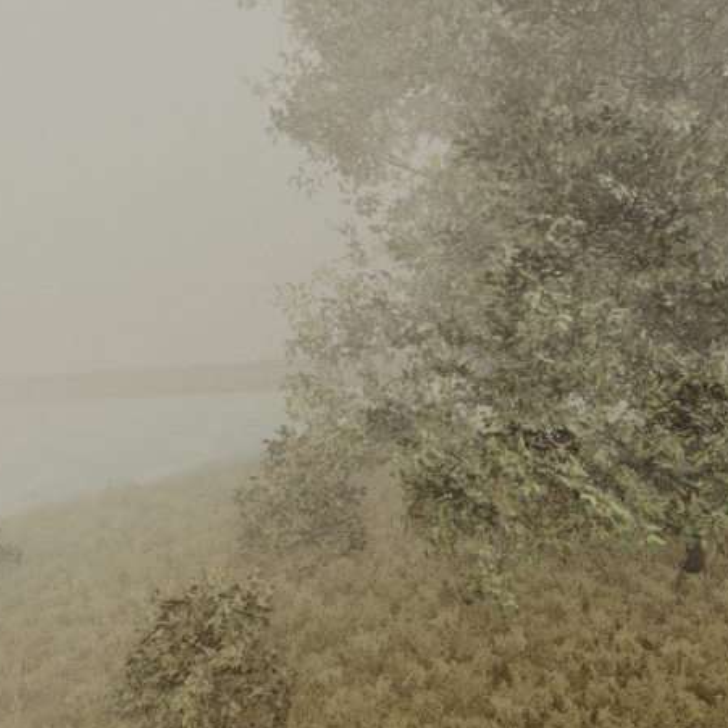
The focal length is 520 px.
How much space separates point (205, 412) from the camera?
2820cm

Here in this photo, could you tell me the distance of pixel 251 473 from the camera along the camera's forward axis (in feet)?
58.2

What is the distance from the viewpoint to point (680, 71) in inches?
266

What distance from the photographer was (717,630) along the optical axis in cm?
889

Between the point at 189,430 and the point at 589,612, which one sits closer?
the point at 589,612

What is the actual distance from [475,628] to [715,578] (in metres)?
5.22

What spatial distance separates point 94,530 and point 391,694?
11.0 meters

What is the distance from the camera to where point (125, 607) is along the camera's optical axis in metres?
11.5

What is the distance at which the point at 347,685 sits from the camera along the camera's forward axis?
898cm

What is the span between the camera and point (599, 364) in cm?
862

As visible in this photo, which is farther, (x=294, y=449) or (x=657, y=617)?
(x=294, y=449)

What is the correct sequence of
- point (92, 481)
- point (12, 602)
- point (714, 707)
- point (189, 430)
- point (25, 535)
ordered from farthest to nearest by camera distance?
point (189, 430) > point (92, 481) > point (25, 535) > point (12, 602) > point (714, 707)

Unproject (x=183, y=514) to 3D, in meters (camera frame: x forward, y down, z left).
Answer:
(15.26, 4.50, 5.39)

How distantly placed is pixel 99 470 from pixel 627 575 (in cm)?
1919

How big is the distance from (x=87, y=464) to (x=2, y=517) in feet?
15.6

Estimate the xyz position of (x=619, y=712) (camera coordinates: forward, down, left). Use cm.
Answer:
(794, 544, -396)

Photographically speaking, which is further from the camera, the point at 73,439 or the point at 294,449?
the point at 73,439

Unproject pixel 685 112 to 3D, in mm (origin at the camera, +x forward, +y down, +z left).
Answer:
(7438, -3568, -4567)

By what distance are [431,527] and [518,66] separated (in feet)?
23.5

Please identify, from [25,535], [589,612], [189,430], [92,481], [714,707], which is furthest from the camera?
[189,430]

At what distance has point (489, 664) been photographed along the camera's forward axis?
8851mm
